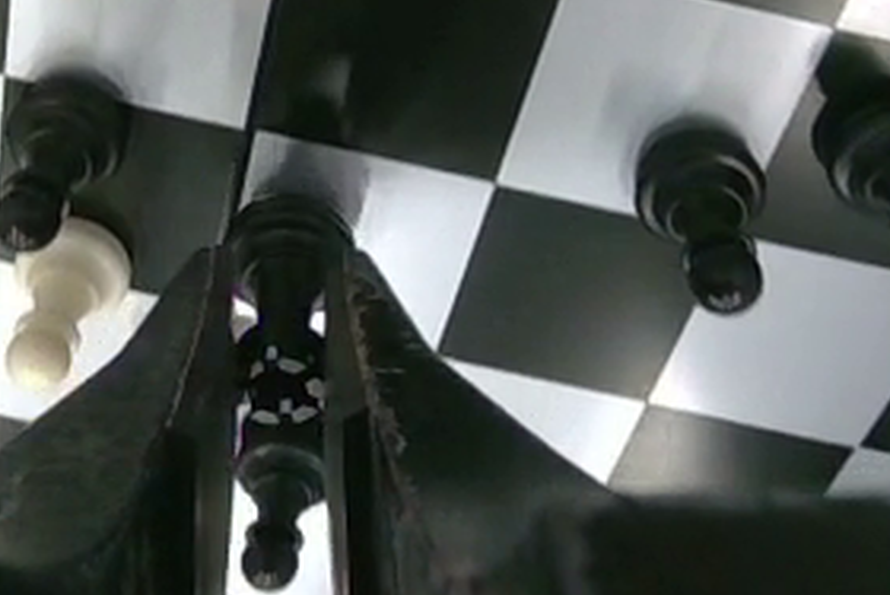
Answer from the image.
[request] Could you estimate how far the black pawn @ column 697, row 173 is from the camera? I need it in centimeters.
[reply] It's roughly 15cm from the lens.
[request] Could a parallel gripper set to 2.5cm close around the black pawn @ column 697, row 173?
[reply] Yep.
